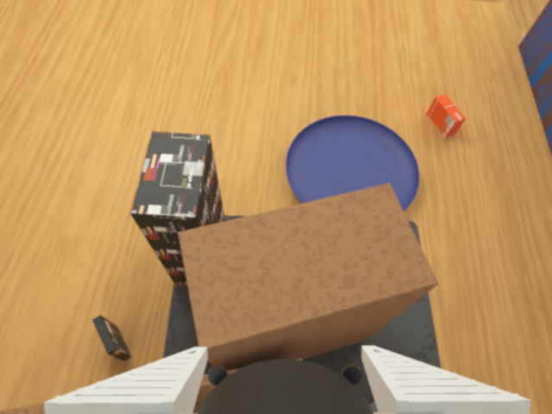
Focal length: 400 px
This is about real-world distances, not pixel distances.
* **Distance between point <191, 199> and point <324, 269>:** 136 mm
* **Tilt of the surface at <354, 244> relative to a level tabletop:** 0°
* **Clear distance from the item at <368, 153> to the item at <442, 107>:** 80 mm
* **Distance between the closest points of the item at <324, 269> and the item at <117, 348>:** 105 mm
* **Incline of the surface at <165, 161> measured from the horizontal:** 0°
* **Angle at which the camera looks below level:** 62°
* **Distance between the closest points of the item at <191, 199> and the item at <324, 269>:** 23 mm
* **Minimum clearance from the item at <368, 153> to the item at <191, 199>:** 108 mm
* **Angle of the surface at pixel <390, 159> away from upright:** 90°
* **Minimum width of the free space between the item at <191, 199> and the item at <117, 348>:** 85 mm
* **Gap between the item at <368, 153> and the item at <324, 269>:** 63 mm
